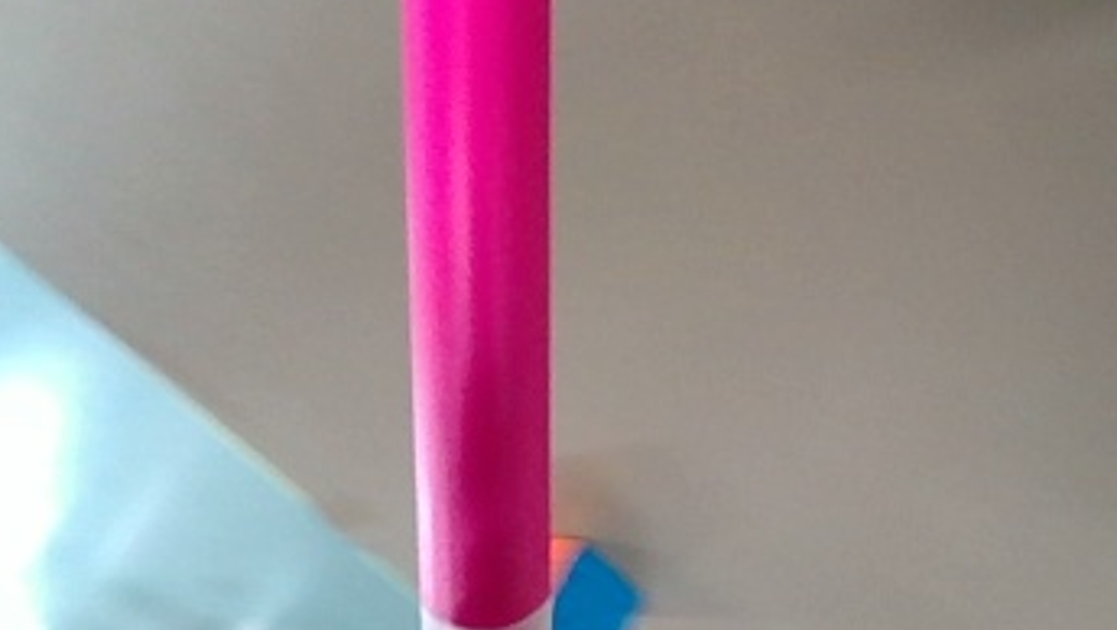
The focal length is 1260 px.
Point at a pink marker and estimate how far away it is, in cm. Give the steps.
Location: (482, 209)
Endpoints: (410, 293), (550, 293)
Size in pixels = 550 − 410 = 140 px
Actual size ≈ 1.4 cm
Depth = focal length × actual size / size in pixels = 1260 × 1.4 / 140 = 12.6 cm
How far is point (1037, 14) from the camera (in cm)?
32.0
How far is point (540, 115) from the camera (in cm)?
11.6
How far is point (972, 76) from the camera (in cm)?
34.3
